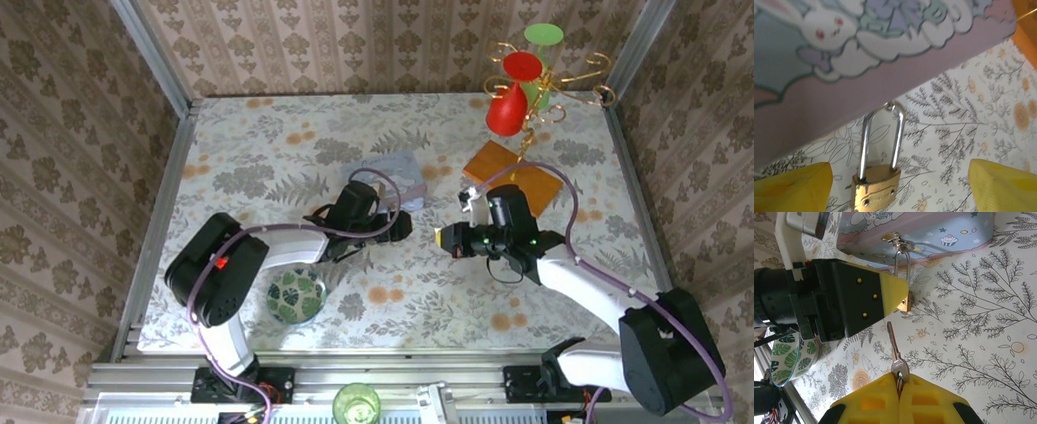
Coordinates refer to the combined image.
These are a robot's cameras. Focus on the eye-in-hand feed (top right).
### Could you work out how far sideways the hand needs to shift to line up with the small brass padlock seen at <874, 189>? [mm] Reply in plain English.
Measured sideways from the fingers, the position of the small brass padlock seen at <874, 189> is 15 millimeters to the left.

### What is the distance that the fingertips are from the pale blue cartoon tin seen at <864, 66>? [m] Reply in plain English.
The pale blue cartoon tin seen at <864, 66> sits 0.07 meters from the gripper's fingertips.

